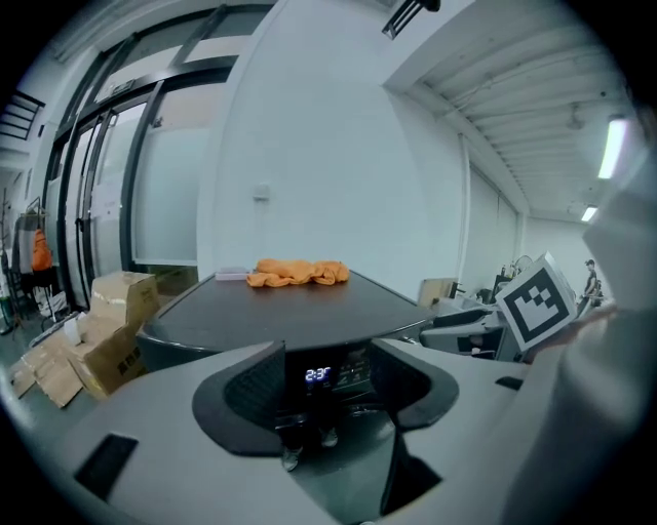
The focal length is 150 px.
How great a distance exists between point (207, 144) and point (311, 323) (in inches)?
45.08

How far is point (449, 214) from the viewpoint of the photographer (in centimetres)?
132.1

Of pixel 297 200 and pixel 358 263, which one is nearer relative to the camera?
pixel 297 200

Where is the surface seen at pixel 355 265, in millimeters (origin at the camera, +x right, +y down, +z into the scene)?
(196, 9, 1096)

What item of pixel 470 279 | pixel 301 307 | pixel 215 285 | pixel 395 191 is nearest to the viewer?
pixel 301 307

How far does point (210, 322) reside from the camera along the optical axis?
0.747 feet

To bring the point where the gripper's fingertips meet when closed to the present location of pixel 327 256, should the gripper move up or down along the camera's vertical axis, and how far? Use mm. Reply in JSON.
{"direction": "up", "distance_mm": 100}

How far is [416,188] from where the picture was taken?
1138 mm

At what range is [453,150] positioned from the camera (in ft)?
4.04

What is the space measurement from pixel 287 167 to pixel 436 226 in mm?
1368

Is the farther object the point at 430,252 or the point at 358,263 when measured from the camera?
the point at 430,252

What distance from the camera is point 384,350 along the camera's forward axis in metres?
0.08

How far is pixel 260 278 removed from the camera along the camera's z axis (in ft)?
1.38

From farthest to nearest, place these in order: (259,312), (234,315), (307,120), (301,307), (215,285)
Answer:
(307,120)
(215,285)
(301,307)
(259,312)
(234,315)

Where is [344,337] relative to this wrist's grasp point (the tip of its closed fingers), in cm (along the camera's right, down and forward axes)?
(1.8, 6.5, 12.3)

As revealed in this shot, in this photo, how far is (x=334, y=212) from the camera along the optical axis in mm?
983

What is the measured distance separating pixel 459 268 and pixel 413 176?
1186mm

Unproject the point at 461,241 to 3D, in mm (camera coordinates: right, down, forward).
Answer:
(1522, -257, 1449)

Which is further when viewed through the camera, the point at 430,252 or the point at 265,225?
the point at 430,252

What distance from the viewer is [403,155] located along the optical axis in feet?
3.44

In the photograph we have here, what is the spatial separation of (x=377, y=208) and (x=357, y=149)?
45.2 cm

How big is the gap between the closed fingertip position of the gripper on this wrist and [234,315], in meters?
0.25

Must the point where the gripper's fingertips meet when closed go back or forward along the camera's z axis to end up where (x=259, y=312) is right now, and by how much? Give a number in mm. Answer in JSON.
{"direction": "forward", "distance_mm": 181}

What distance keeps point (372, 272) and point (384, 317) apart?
34.35 inches

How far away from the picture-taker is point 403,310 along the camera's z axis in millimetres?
337

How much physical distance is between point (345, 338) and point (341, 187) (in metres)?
0.97

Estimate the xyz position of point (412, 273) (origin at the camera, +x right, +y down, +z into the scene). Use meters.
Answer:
(0.742, 0.083, 1.275)
